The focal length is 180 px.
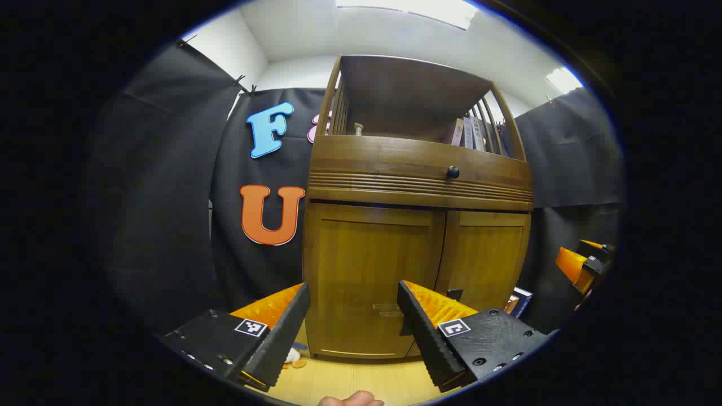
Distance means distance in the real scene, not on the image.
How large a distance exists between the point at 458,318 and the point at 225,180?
86.7cm

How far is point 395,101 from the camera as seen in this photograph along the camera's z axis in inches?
25.28

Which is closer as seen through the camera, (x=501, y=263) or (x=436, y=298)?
(x=436, y=298)

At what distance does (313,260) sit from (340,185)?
6.73 inches

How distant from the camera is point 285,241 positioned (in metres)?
0.685

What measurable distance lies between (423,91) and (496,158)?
18.02 inches

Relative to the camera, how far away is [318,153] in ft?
1.095

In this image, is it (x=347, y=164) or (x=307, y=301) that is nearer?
(x=307, y=301)

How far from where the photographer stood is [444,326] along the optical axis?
6.1 centimetres

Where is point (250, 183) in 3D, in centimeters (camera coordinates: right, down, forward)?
(-46.8, -10.2, 67.9)

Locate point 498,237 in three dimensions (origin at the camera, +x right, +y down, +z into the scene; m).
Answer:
(0.322, 0.086, 0.319)

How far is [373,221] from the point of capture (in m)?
0.327

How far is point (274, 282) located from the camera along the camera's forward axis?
0.676 m

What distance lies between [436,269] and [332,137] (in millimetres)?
375

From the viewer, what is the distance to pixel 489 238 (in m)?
0.318

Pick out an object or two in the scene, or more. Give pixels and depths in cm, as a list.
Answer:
- drawer knob [453, 172]: 31.5 cm
- shoe cabinet [417, 225]: 32.9 cm
- small flat handle [387, 308]: 32.6 cm

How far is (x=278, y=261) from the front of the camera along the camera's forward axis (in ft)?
2.239

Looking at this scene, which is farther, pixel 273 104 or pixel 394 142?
pixel 273 104
